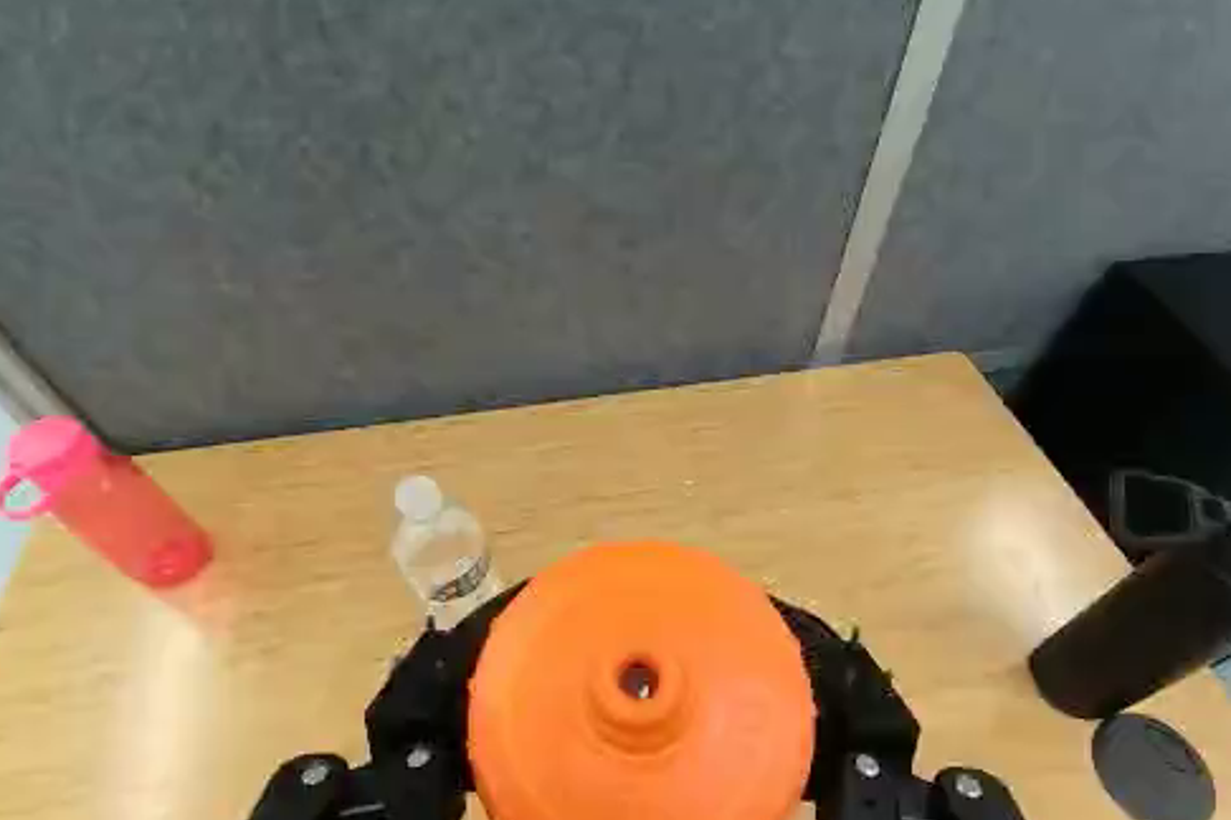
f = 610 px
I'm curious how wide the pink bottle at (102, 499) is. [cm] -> Roughly 7.3 cm
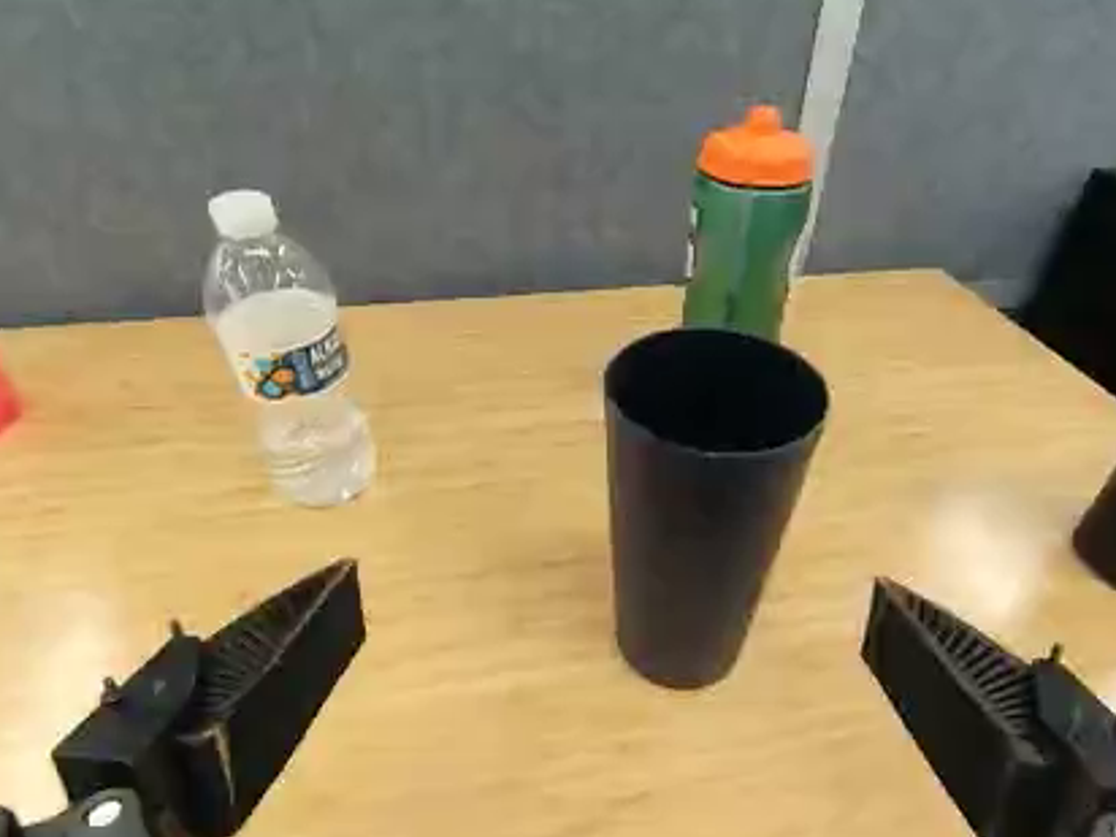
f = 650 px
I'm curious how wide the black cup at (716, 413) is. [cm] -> Roughly 7.0 cm
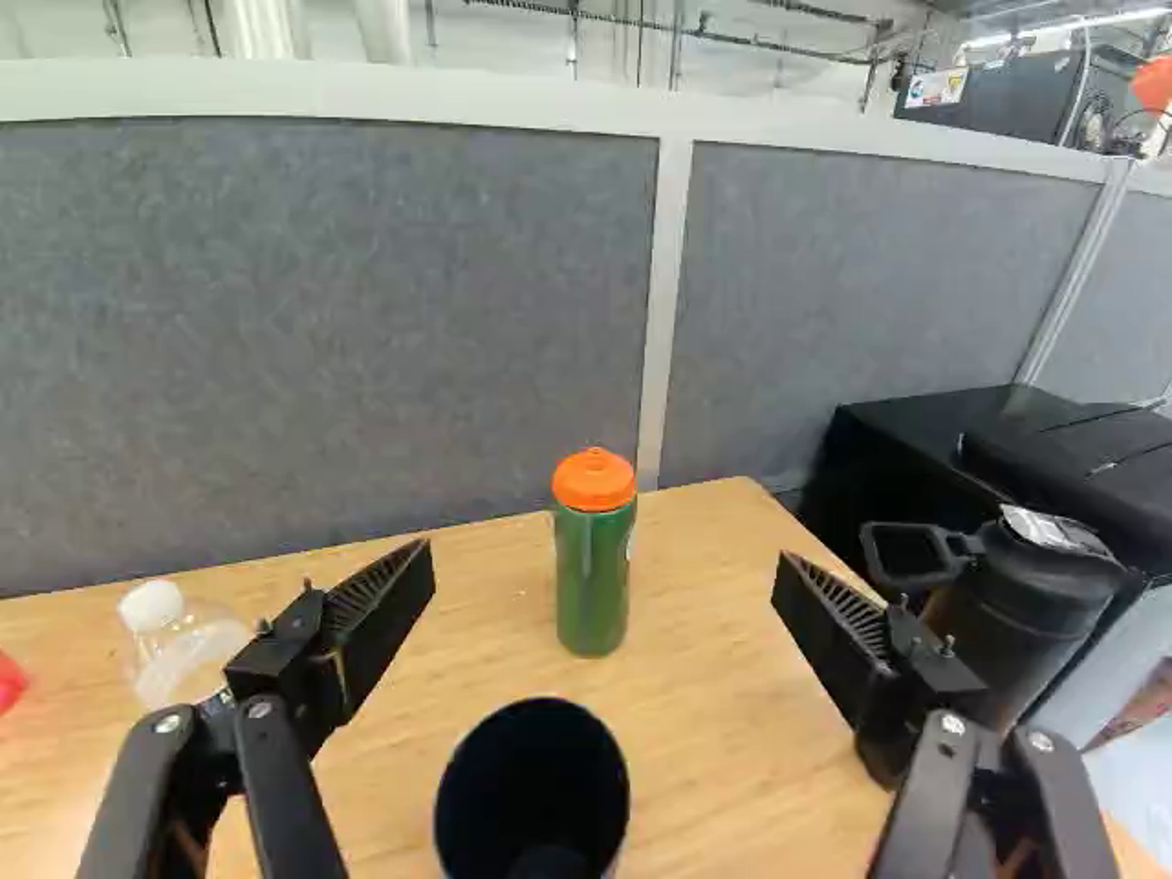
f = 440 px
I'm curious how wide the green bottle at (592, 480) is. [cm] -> Roughly 6.0 cm
